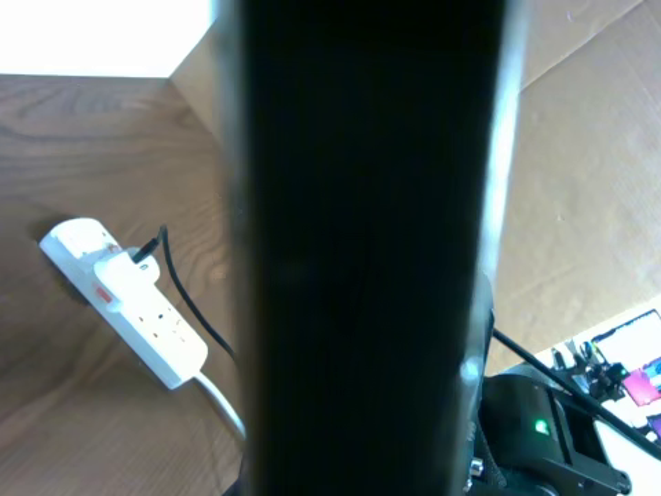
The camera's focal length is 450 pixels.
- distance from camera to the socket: 42.9 centimeters
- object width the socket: 7.1 centimeters
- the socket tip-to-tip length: 20.4 centimeters
